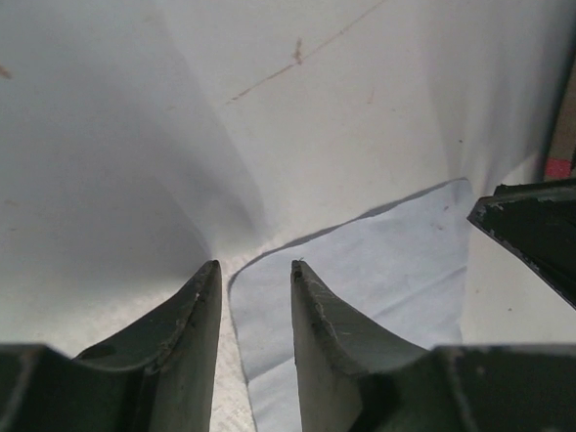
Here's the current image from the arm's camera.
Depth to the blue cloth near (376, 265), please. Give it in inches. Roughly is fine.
The camera is 8 inches from the blue cloth near (376, 265).

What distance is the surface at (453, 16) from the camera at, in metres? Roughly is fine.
Estimated at 0.17 metres.

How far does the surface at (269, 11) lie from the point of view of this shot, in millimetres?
Depth: 130 millimetres.

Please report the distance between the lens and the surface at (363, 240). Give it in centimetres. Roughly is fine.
19 centimetres.

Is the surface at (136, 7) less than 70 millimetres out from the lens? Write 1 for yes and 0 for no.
0

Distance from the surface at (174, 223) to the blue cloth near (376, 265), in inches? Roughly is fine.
~4 inches

